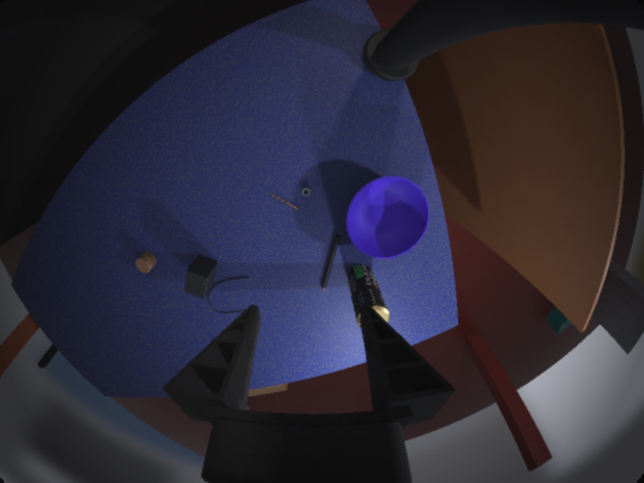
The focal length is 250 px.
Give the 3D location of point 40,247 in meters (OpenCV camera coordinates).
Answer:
(-0.896, 0.019, 0.416)

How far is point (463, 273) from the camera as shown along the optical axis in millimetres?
1559

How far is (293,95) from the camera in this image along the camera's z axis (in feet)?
1.118

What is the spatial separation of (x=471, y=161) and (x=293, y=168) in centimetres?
63.4

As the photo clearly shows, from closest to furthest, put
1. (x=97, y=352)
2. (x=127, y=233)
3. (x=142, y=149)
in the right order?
(x=142, y=149), (x=127, y=233), (x=97, y=352)

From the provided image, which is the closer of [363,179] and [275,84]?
[275,84]

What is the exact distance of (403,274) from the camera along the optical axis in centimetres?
49.2

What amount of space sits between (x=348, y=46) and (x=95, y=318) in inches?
38.60

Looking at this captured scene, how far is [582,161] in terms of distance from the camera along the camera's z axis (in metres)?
0.255

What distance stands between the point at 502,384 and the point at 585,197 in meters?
1.792

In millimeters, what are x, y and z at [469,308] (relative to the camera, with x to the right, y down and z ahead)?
(1208, 551, 1723)

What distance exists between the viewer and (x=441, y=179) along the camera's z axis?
0.999m

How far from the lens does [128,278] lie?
47.1 centimetres

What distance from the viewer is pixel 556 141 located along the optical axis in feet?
0.999

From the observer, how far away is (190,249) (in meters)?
0.446

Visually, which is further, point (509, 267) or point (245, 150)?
point (509, 267)

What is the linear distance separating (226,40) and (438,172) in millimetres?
979
